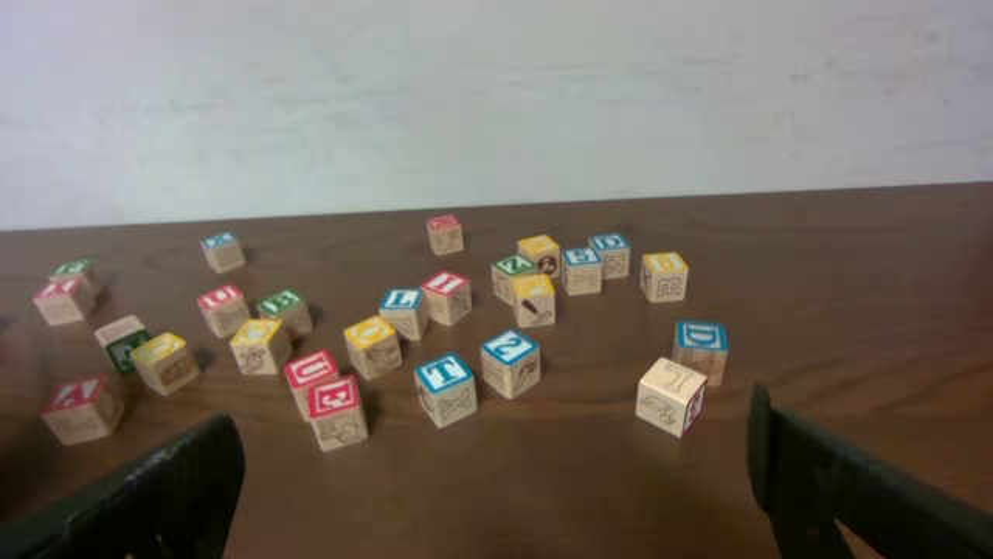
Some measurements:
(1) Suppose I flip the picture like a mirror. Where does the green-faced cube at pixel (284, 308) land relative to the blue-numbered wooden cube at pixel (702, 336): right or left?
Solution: Right.
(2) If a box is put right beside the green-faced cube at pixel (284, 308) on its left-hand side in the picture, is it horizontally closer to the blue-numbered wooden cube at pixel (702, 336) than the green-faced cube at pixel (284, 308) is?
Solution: No.
